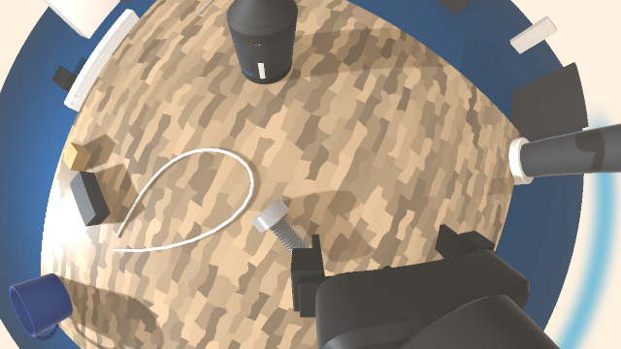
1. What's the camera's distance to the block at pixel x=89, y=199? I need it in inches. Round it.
7 in
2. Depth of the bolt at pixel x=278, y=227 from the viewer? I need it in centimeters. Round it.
22 cm
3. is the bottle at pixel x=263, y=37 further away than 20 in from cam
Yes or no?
No
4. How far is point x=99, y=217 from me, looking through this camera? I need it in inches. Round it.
8 in
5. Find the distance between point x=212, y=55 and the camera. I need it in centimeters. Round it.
25 cm
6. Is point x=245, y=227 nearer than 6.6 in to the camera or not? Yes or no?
No
